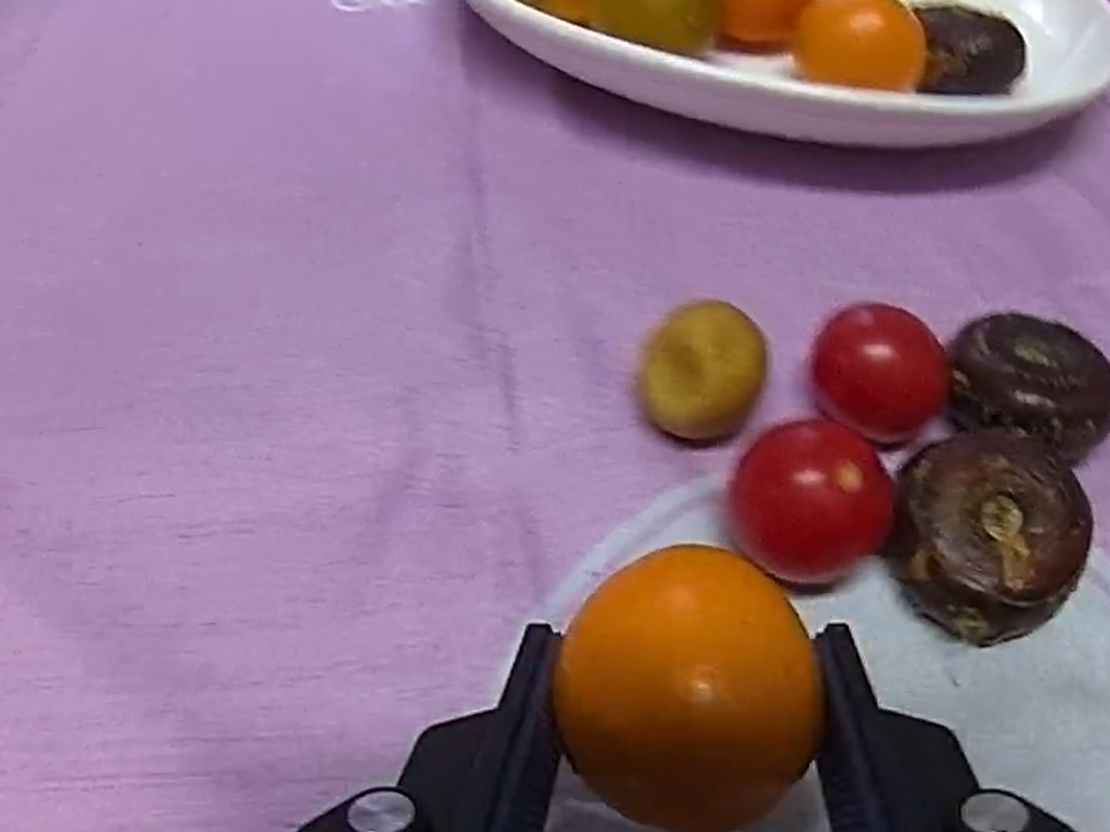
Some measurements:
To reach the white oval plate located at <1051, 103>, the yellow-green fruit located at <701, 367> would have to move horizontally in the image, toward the right.
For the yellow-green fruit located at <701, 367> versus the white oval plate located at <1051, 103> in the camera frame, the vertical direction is down.
